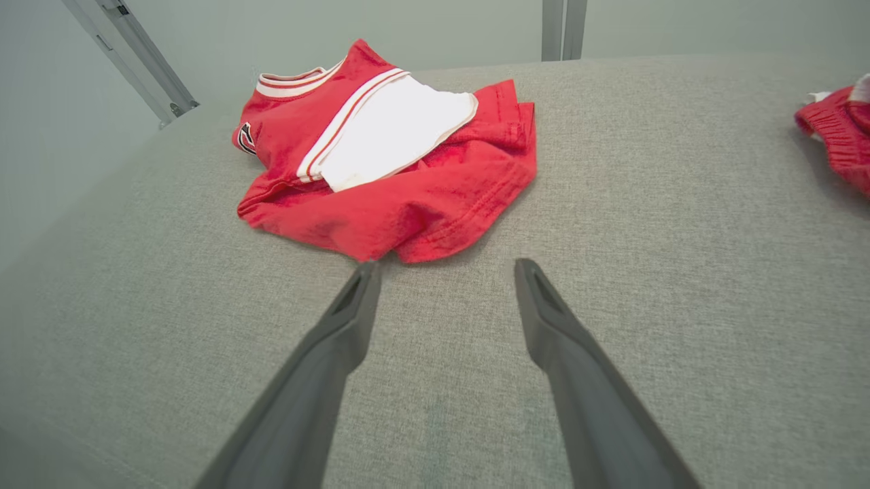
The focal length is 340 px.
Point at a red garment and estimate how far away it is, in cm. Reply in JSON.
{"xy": [421, 212], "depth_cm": 20.3}
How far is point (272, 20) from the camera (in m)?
0.73
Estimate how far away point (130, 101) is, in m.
0.79
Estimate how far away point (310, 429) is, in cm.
6.1
